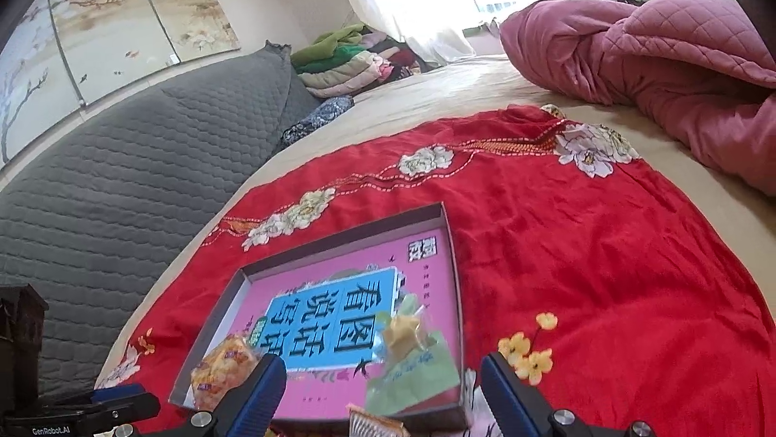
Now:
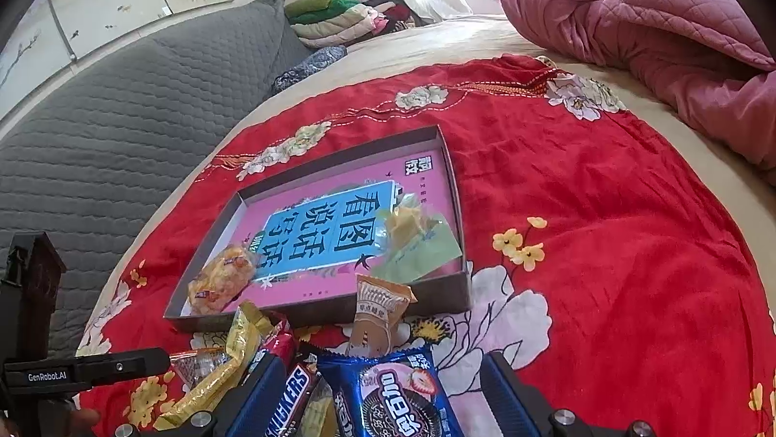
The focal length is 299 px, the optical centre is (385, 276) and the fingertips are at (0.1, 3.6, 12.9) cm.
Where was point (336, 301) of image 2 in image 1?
[330, 421]
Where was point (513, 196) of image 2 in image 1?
[522, 289]
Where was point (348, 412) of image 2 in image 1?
out of view
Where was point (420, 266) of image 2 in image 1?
[416, 391]
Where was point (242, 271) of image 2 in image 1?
[243, 365]
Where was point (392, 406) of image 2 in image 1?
out of view
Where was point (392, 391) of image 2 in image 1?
out of view
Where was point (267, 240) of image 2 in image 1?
[269, 328]
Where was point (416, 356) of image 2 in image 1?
out of view
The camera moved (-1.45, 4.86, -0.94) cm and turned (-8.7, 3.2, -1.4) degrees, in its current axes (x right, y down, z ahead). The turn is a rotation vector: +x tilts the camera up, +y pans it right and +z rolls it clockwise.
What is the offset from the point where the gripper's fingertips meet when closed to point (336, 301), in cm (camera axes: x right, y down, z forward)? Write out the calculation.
In image 1: (330, 421)
Lens distortion: too large to triangulate
Depth by eye ≈ 18.9 cm
Right of the camera = (x - centre x) * depth / focal length = (336 - 385) * 18.9 / 299 = -3.1 cm
Down from the camera = (y - centre y) * depth / focal length = (301 - 276) * 18.9 / 299 = 1.6 cm
Offset = (right, down, depth) - fingertips = (-3.1, 1.6, 18.9) - (0.1, 3.6, 12.9) = (-3.2, -2.0, 6.0) cm
Would closing now pinch that exact spot? no
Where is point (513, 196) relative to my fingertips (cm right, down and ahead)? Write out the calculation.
In image 1: (522, 289)
Lens distortion: too large to triangulate
Depth by eye ≈ 23.4 cm
Right of the camera ≈ 11.1 cm
Down from the camera ≈ -6.9 cm
Offset = (right, down, depth) - fingertips = (11.1, -6.9, 23.4) - (0.1, 3.6, 12.9) = (11.0, -10.5, 10.5) cm
Would closing now pinch that exact spot? no
